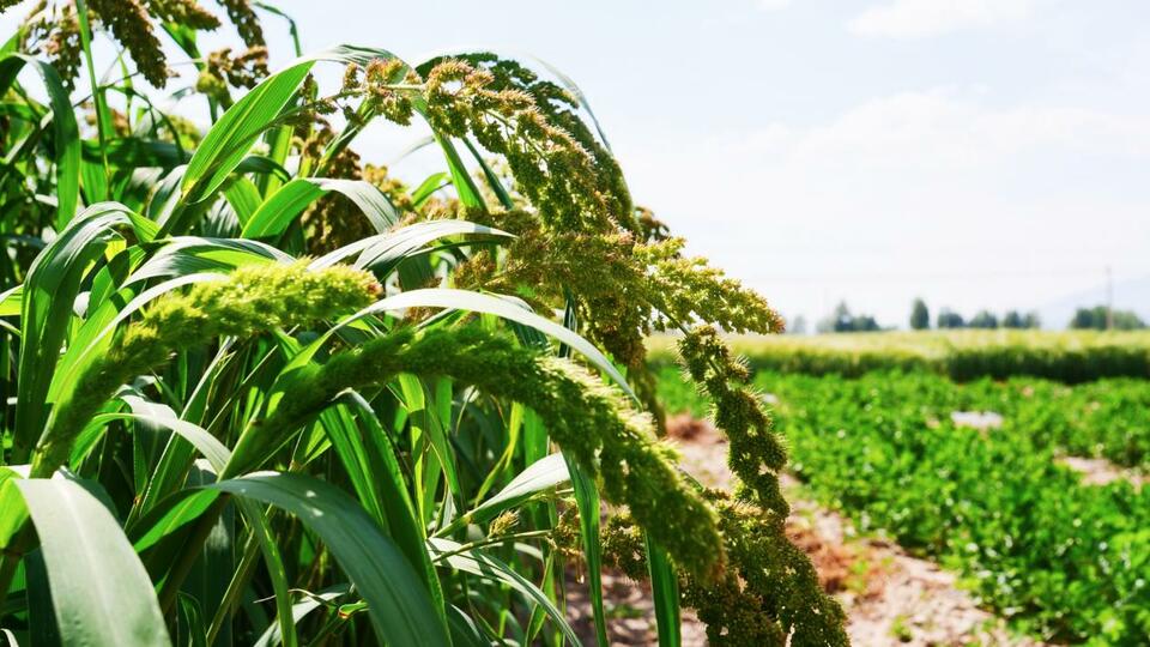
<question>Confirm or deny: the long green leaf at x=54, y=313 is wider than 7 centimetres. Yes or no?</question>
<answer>no</answer>
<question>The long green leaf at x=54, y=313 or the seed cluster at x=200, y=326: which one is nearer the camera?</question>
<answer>the seed cluster</answer>
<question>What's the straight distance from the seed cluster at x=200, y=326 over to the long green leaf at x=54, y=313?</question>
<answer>about 22.2 centimetres</answer>
